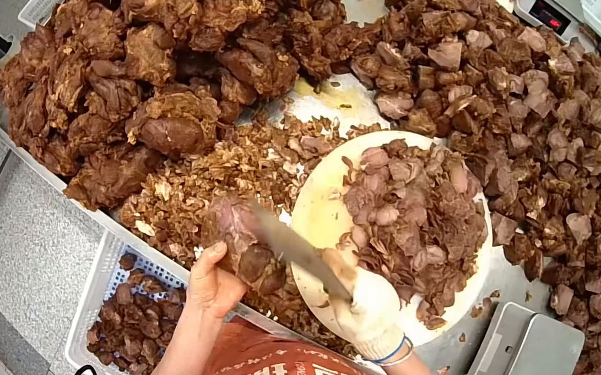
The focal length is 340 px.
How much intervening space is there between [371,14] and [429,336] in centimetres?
77.0

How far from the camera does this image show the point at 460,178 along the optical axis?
62.6 centimetres

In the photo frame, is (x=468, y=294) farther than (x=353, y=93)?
No

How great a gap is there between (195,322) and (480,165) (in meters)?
0.616

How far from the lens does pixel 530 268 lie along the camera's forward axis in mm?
661

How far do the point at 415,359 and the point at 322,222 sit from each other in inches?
12.63

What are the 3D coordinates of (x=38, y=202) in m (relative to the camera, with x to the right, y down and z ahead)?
(-1.391, 0.101, 1.430)

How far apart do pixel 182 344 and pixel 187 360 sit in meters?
0.022

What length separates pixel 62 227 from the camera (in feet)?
4.552

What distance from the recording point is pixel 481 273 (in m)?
0.635

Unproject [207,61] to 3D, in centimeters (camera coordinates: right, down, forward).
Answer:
(-18.0, -25.1, 62.6)

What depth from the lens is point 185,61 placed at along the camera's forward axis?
0.638 metres

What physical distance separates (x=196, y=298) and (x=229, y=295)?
0.043 metres

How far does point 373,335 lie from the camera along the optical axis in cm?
36.4

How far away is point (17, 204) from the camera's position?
4.681ft

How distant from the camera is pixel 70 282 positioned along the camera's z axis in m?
1.349

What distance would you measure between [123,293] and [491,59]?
1332mm

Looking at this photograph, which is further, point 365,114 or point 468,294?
point 365,114

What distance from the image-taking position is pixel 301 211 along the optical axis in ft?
2.111

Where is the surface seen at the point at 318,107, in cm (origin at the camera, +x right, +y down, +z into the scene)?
(4.2, -17.3, 72.5)
